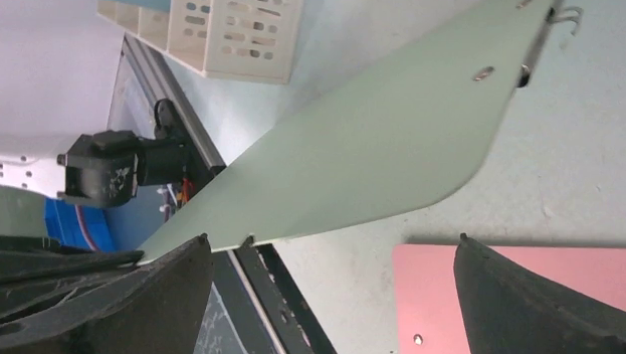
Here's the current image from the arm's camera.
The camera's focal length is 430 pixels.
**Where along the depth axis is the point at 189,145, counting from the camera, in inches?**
23.5

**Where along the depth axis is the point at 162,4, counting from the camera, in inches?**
18.8

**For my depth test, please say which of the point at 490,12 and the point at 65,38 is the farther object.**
point at 65,38

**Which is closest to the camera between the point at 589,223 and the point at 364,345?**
point at 589,223

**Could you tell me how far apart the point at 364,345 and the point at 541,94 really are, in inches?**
10.0

